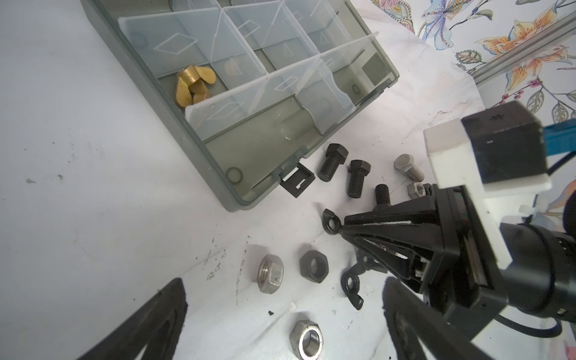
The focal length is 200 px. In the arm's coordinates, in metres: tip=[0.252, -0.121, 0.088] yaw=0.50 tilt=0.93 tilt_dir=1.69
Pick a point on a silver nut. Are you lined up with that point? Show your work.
Silver nut: at (307, 341)
Going straight down, the gripper lands at: (237, 278)
Offset right in the image ≈ 0.059 m
Offset up in the image ≈ -0.046 m
Image right, in the arm's axes = (cos(yaw), sin(yaw)) = (cos(0.50), sin(0.50)) = (0.878, 0.479)
Image up, in the arm's axes = (-sin(yaw), cos(yaw)) = (-0.479, 0.878)
Move = offset right × image right + offset up × image up = 0.059 × (0.878, 0.479) + (-0.046) × (-0.479, 0.878) = (0.074, -0.012) m
Target = tip + move = (0.252, -0.121) + (0.074, -0.012) = (0.326, -0.133) m
Distance to move = √(0.074² + (-0.012)²) = 0.075 m
Lined up (within 0.02 m)? 0.075 ≥ 0.02, so no
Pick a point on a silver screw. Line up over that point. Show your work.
Silver screw: at (408, 168)
Going straight down, the gripper lands at: (237, 278)
Offset right in the image ≈ 0.237 m
Offset up in the image ≈ 0.128 m
Image right, in the arm's axes = (cos(yaw), sin(yaw)) = (cos(0.50), sin(0.50)) = (0.878, 0.479)
Image up, in the arm's axes = (-sin(yaw), cos(yaw)) = (-0.479, 0.878)
Move = offset right × image right + offset up × image up = 0.237 × (0.878, 0.479) + 0.128 × (-0.479, 0.878) = (0.147, 0.226) m
Target = tip + move = (0.252, -0.121) + (0.147, 0.226) = (0.399, 0.105) m
Distance to move = √(0.147² + 0.226²) = 0.270 m
Lined up to begin with (within 0.02 m)? 0.270 ≥ 0.02, so no
